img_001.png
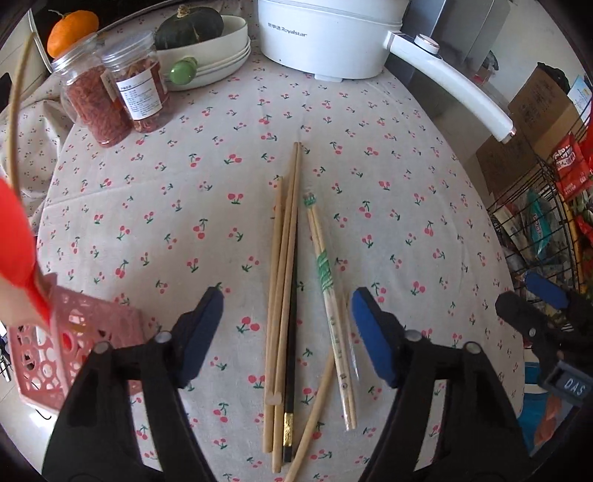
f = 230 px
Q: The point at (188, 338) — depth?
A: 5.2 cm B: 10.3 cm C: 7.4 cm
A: C: 7.4 cm
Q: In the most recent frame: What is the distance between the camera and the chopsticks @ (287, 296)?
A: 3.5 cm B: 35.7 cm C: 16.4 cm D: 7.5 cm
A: C: 16.4 cm
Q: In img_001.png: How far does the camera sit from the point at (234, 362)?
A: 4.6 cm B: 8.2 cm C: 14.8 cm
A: C: 14.8 cm
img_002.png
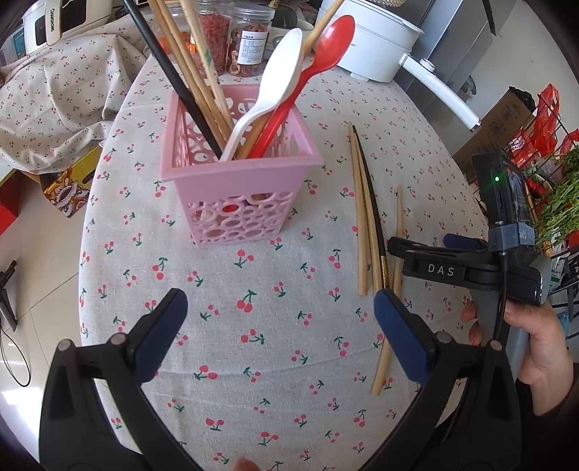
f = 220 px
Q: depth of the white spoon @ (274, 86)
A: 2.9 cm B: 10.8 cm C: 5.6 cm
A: B: 10.8 cm
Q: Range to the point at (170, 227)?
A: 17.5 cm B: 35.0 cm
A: A: 17.5 cm
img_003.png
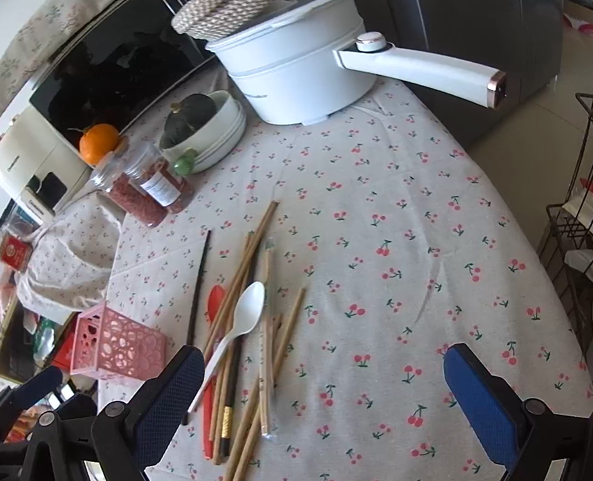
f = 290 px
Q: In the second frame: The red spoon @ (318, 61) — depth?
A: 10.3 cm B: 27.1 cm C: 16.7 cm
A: A: 10.3 cm
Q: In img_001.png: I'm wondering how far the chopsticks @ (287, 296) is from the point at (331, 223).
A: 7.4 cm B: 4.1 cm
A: A: 7.4 cm
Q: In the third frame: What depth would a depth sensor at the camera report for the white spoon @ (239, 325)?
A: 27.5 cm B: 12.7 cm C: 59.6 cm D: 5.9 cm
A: A: 27.5 cm
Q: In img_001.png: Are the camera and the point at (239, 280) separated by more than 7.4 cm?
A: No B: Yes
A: B: Yes
